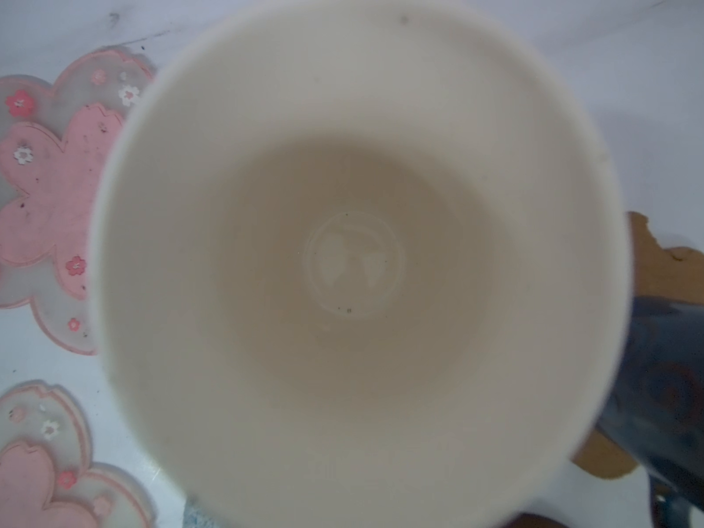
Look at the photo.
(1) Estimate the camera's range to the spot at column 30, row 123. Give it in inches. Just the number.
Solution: 6.4
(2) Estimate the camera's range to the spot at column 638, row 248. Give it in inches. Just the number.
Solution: 5.9
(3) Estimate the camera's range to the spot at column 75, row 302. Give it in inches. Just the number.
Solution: 6.6
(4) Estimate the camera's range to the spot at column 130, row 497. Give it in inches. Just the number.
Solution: 6.7
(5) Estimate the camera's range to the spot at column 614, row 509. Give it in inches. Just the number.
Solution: 6.4
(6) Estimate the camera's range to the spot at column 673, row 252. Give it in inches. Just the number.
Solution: 5.9
